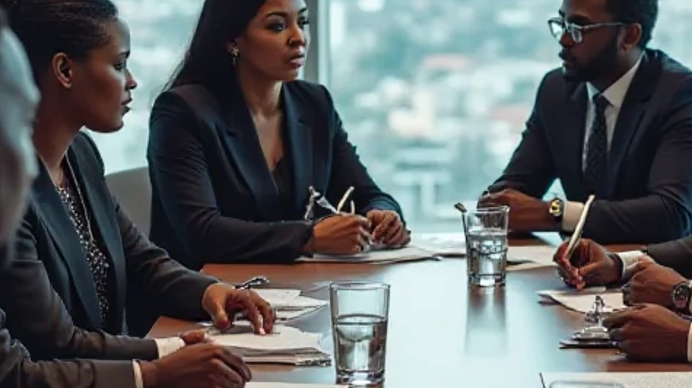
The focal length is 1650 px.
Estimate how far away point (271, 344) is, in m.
3.04
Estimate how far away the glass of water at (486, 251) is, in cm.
383.6
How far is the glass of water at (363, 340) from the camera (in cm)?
280.7
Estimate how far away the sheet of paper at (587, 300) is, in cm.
358.2
